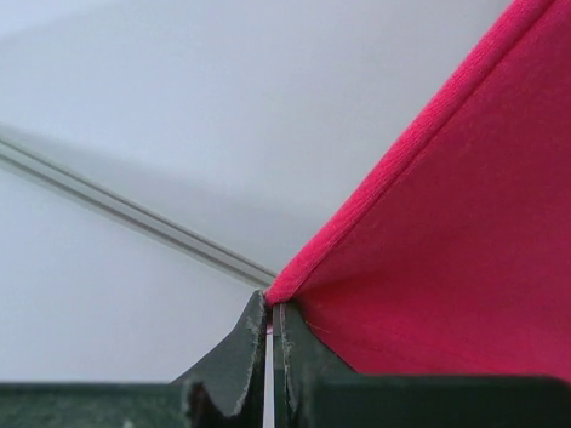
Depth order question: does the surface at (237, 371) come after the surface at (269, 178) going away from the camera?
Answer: Nope.
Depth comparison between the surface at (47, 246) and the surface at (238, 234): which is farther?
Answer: The surface at (238, 234).
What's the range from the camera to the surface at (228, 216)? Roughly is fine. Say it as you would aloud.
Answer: Seventy-seven centimetres.
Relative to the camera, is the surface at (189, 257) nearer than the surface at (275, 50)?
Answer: Nope.
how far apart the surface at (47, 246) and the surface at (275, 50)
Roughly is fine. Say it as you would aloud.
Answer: Thirty-nine centimetres.
